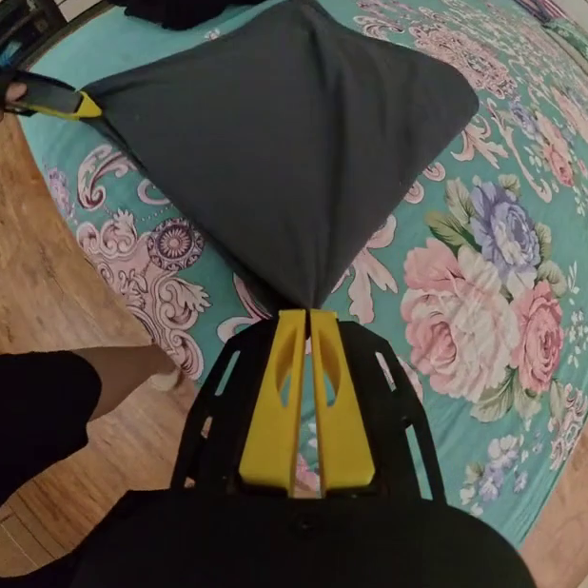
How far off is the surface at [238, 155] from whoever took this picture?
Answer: The camera's distance to the surface at [238, 155] comes out to 266 mm.
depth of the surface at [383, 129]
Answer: The surface at [383, 129] lies at roughly 281 mm from the camera.
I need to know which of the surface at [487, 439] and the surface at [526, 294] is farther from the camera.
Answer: Comparing how far the surface at [487, 439] and the surface at [526, 294] are from the camera, the farther is the surface at [526, 294].
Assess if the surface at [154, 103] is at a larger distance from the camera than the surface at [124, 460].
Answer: No.
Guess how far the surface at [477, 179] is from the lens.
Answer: The distance from the camera to the surface at [477, 179] is 311 mm.
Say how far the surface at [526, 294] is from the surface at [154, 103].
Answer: The surface at [526, 294] and the surface at [154, 103] sit about 562 mm from each other.
